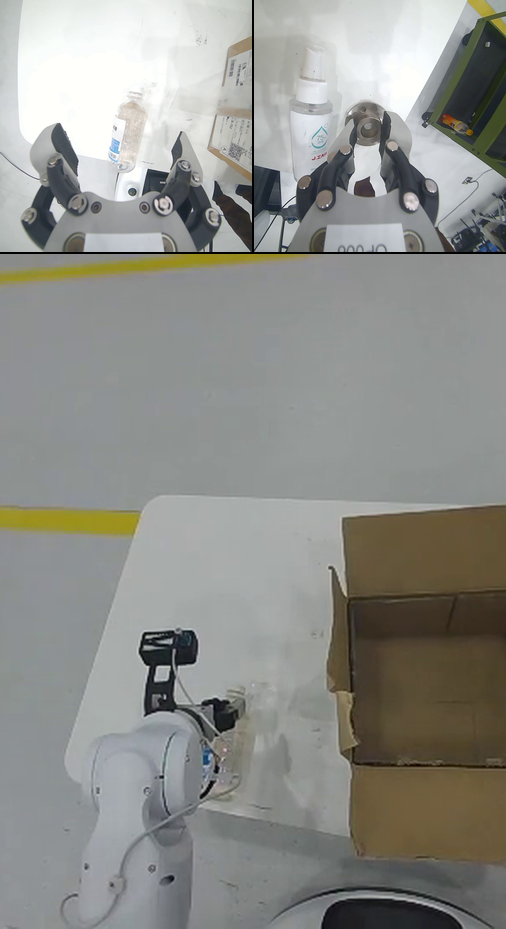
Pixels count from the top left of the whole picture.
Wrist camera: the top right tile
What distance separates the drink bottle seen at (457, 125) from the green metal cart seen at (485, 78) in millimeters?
Best guess: 385 mm.
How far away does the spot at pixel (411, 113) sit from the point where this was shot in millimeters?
855 mm.
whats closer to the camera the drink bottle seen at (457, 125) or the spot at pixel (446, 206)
Should be the drink bottle seen at (457, 125).
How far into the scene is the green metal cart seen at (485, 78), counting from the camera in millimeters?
It's 742 mm away.
